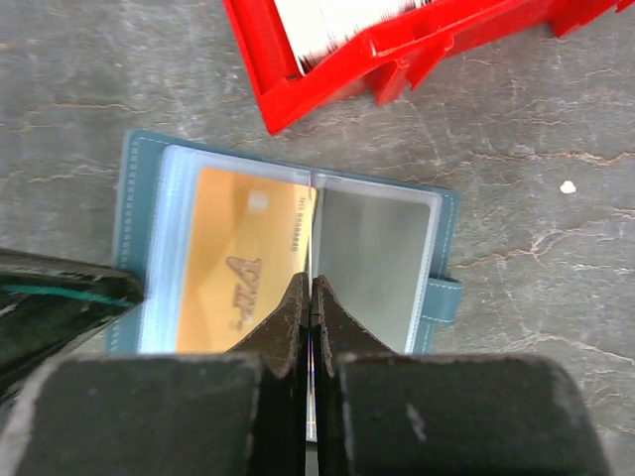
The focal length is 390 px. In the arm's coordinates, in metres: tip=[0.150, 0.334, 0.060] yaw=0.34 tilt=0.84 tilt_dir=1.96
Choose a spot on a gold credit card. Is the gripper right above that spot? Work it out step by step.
Gold credit card: at (250, 232)
Going straight down, the gripper lands at: (314, 273)
Error right in the image ≈ -0.026 m
Error up in the image ≈ 0.020 m
Image right, in the arm's axes = (cos(yaw), sin(yaw)) = (cos(0.34), sin(0.34)) = (0.943, 0.333)
Image up, in the arm's axes = (-sin(yaw), cos(yaw)) = (-0.333, 0.943)
Move = error right × image right + error up × image up = -0.026 × (0.943, 0.333) + 0.020 × (-0.333, 0.943) = (-0.031, 0.010) m
Target = tip + move = (0.150, 0.334) + (-0.031, 0.010) = (0.119, 0.344) m
Length of the move = √((-0.031)² + 0.010²) = 0.033 m
Lined up (within 0.02 m)? 0.033 ≥ 0.02, so no
